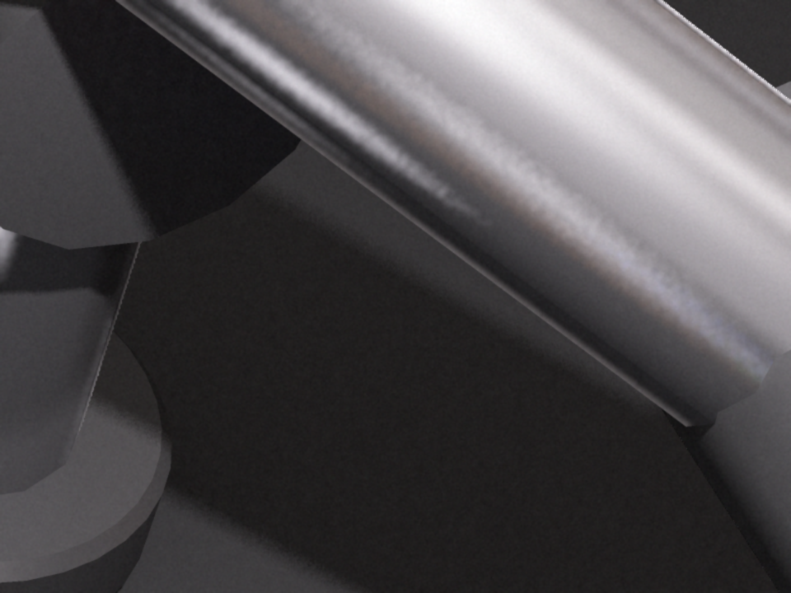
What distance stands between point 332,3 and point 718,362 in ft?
0.411

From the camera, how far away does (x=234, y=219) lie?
47.05 inches

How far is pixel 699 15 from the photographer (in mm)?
1354

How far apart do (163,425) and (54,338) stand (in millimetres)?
86

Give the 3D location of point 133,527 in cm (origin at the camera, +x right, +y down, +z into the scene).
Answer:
(-7.3, 6.5, 103.5)

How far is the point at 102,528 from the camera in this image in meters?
1.027

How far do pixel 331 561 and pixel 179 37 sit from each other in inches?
10.93

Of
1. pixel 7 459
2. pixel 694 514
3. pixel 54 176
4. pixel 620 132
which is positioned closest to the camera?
pixel 620 132

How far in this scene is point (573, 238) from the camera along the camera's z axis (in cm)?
85.3

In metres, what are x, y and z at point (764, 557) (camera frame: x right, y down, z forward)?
(0.087, 0.062, 0.875)

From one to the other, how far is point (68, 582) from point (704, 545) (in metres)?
0.223

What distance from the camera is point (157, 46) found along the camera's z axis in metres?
0.899

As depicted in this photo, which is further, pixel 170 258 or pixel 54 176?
pixel 170 258

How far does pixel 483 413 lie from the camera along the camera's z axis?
1161 millimetres

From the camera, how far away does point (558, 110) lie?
84.3 cm

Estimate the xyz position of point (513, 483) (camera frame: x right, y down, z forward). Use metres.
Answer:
(0.036, 0.058, 1.141)

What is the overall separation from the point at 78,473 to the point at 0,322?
0.078 meters

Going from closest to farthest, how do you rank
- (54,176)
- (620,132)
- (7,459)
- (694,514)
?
1. (620,132)
2. (54,176)
3. (7,459)
4. (694,514)

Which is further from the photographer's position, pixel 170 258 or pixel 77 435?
pixel 170 258

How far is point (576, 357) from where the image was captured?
119.3 centimetres

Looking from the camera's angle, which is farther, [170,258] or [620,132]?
[170,258]

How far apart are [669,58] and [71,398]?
23.6cm

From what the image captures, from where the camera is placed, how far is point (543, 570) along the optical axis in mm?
1116
